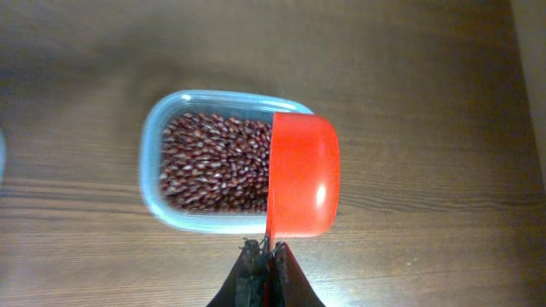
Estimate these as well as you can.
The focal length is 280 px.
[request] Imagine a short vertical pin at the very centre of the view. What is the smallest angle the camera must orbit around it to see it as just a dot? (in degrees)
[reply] 20 degrees
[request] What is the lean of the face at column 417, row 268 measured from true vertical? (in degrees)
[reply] 90 degrees
